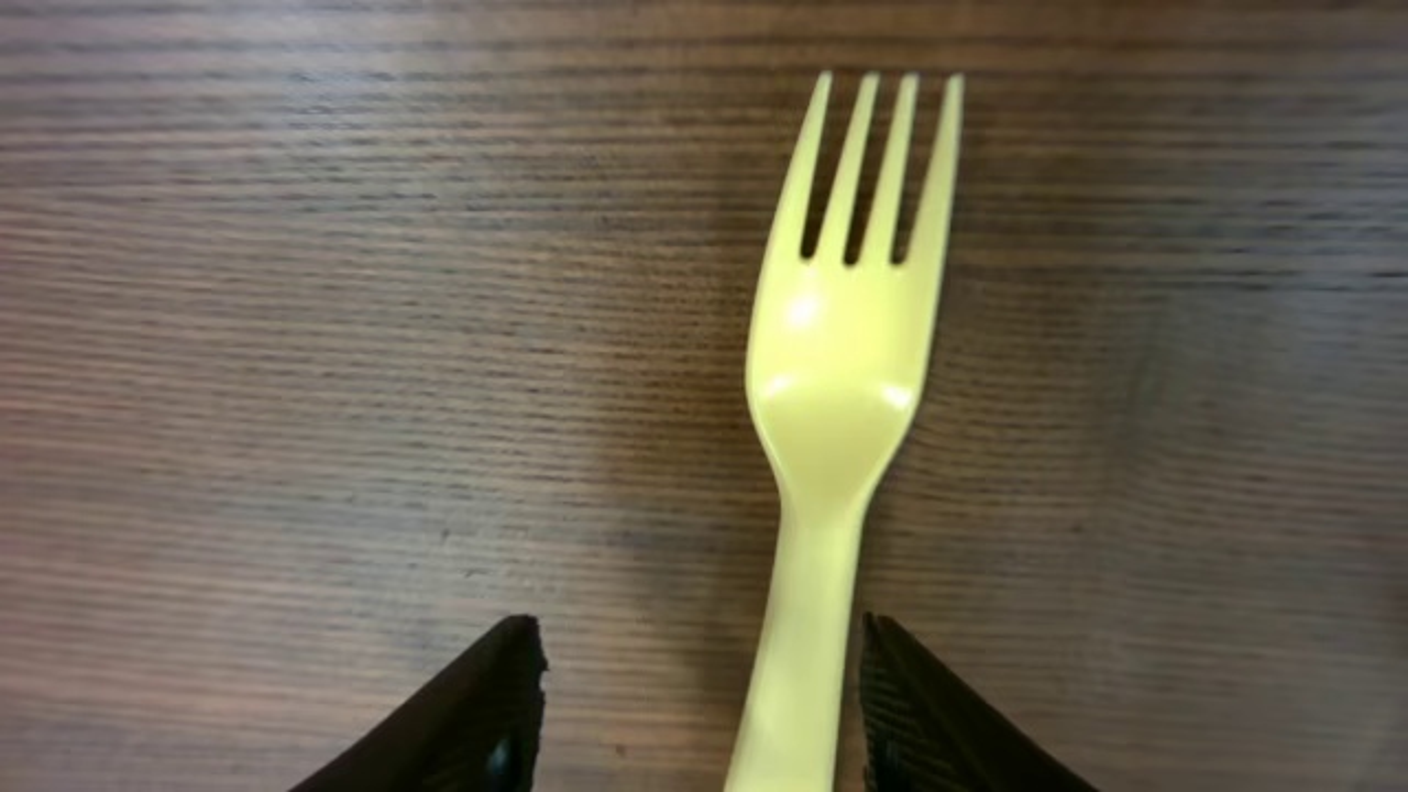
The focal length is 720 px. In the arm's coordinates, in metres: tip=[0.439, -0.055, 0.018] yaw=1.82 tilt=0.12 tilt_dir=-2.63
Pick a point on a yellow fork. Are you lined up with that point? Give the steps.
Yellow fork: at (843, 317)
Going straight down, the gripper lands at: (705, 549)
Error right in the picture: about 0.019 m
Error up in the picture: about 0.042 m
Picture right, in the arm's axes = (cos(yaw), sin(yaw)) = (cos(1.82), sin(1.82)) = (-0.247, 0.969)
Picture up, in the arm's axes = (-sin(yaw), cos(yaw)) = (-0.969, -0.247)
Move = error right * picture right + error up * picture up = 0.019 * (-0.247, 0.969) + 0.042 * (-0.969, -0.247) = (-0.045, 0.008) m
Target = tip + move = (0.439, -0.055) + (-0.045, 0.008) = (0.394, -0.047) m
Length of the move = sqrt((-0.045)^2 + 0.008^2) = 0.046 m
Lined up (within 0.02 m)? 0.046 >= 0.02, so no
